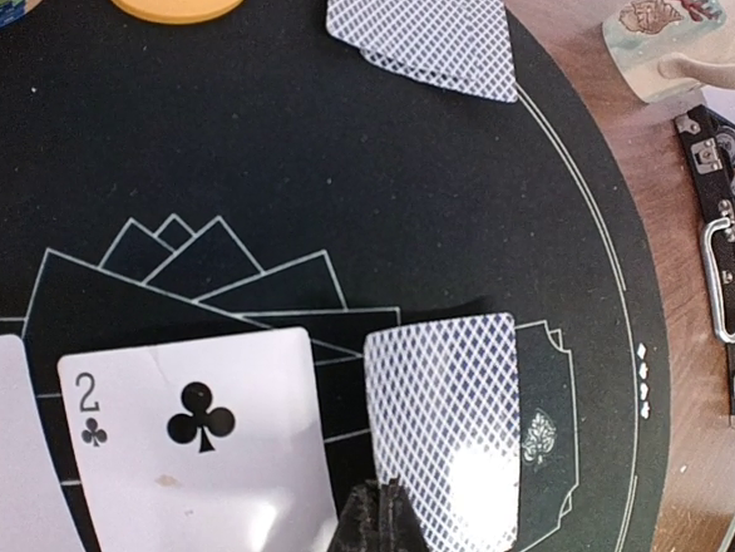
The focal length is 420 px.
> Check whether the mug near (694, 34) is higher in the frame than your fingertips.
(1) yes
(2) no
1
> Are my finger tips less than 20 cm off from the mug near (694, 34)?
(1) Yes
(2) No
2
